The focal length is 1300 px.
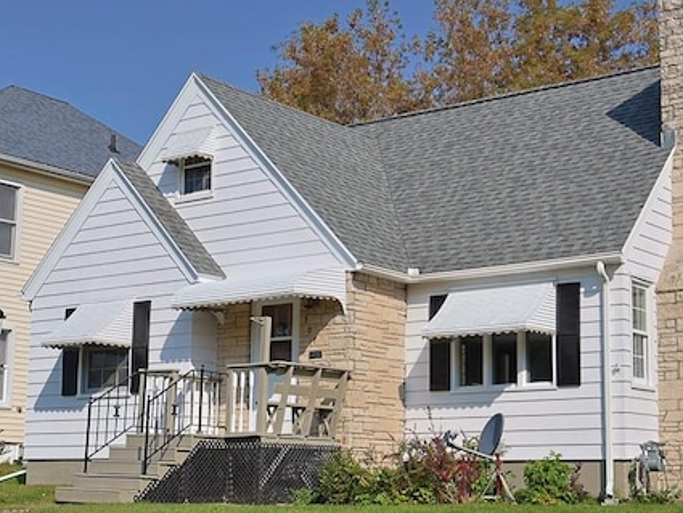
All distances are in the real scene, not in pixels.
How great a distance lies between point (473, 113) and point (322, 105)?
14.3 meters

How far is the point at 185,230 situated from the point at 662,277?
825 centimetres

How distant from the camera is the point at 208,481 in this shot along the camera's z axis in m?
19.2

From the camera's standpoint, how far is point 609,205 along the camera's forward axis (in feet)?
66.2

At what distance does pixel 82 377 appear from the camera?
77.3 ft

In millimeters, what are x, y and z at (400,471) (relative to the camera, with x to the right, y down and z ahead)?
(825, 2992, 18040)

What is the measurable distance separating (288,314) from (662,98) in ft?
23.2

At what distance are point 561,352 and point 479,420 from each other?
1.77m

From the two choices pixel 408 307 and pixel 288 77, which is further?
pixel 288 77

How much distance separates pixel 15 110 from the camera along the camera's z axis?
34.2 m

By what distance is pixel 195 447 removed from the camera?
64.1 feet

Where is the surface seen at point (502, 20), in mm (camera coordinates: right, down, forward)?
(4810, -7072, 38941)

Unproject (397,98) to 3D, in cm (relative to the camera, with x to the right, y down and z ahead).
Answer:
(166, -465, 3849)

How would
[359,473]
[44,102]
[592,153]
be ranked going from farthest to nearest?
[44,102]
[592,153]
[359,473]

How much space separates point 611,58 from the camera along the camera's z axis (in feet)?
124

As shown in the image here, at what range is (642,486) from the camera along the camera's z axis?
61.2ft

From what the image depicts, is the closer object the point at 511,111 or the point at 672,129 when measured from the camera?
the point at 672,129

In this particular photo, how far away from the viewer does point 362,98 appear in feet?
127

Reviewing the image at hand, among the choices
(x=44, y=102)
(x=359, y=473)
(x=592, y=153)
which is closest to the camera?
(x=359, y=473)

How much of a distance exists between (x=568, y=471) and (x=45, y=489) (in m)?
9.16

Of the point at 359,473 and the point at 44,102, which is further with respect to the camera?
the point at 44,102

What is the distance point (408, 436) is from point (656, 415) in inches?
159

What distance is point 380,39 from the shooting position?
130ft
